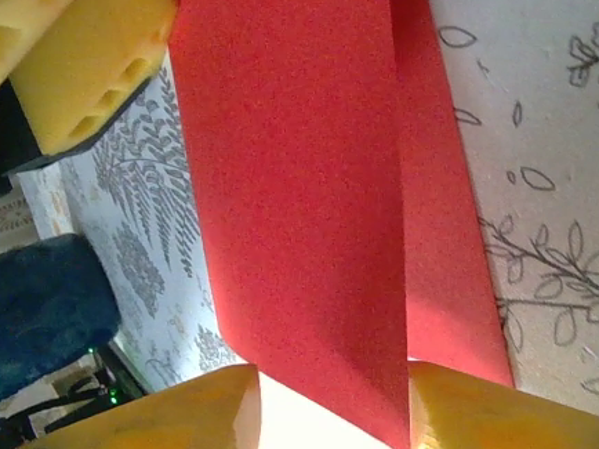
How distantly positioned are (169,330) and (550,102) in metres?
0.245

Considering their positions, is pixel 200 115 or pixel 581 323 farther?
pixel 200 115

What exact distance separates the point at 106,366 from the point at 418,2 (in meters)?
0.460

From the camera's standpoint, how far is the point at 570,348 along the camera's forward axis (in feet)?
0.268

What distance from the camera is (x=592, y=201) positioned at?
0.228 ft

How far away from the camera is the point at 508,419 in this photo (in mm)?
71

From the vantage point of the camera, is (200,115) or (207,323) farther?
(207,323)

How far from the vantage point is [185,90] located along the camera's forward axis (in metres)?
0.151

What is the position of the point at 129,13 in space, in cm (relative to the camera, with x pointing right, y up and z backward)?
(-4.4, 5.5, -13.7)

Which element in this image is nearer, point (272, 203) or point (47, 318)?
point (272, 203)

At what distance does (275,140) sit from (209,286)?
99mm

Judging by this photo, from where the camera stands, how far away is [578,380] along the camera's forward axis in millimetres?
83

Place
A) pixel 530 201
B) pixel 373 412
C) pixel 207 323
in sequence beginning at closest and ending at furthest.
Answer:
1. pixel 530 201
2. pixel 373 412
3. pixel 207 323

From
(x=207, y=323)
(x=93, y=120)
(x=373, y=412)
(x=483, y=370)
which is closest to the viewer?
(x=483, y=370)

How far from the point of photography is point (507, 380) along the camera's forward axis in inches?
3.75

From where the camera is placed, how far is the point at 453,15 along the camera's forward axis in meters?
0.075

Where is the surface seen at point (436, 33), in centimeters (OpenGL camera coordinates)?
(2.1, 2.9, -7.9)

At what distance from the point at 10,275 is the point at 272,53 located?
30.1 centimetres

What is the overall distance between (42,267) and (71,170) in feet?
0.221

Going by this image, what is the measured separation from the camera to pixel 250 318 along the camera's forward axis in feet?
0.555

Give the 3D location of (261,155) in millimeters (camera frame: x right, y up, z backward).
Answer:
(-9, 17, -129)

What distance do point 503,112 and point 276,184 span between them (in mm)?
64

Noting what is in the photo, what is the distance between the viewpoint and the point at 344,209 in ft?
0.364
